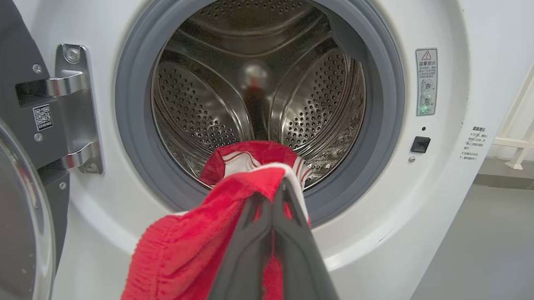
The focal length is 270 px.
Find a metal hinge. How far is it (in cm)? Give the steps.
Pixel: (69, 87)
Opposite edges: (58, 45), (74, 167)
Size in the image = sqrt((74 - 58)^2 + (167 - 45)^2) = 123 px
Physical size: about 11.4 cm
Depth = focal length * physical size / size in the image = 270 * 11.4 / 123 = 25.0 cm
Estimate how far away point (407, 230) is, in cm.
36.8
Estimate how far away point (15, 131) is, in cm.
18.5
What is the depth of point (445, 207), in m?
0.357
